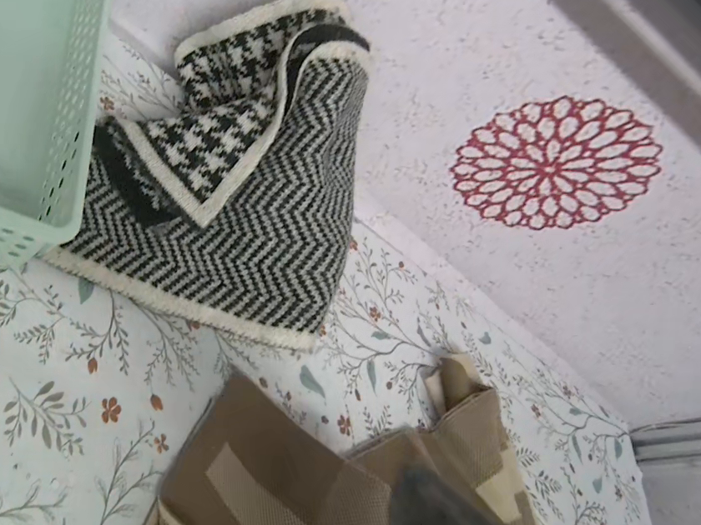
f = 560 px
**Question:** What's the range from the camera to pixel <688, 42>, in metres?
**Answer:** 0.573 m

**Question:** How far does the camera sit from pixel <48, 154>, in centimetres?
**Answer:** 39.5 cm

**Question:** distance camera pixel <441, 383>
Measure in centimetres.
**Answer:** 66.5 cm

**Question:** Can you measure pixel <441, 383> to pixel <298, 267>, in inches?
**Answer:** 10.0 in

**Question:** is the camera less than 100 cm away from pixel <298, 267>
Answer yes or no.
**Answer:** yes

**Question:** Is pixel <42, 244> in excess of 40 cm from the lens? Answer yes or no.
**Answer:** no

